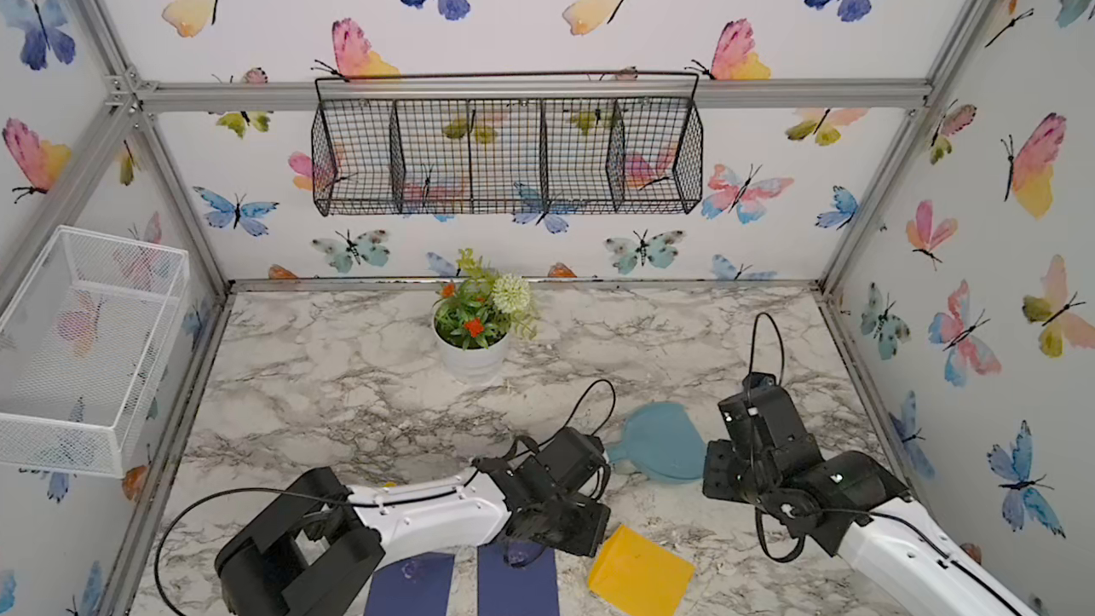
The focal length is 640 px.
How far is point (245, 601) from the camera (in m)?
0.48
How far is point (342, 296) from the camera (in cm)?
122.7
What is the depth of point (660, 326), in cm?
117.7
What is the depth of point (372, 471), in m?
0.99
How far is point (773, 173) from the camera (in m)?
1.09
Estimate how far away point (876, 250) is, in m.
1.17
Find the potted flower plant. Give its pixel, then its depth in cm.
(475, 314), 97.3 cm
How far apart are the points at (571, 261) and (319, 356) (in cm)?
51.4
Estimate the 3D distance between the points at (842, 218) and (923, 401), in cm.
35.1
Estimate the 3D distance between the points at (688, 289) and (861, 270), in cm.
32.0
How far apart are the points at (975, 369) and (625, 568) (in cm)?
56.3
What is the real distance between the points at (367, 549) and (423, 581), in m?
0.44
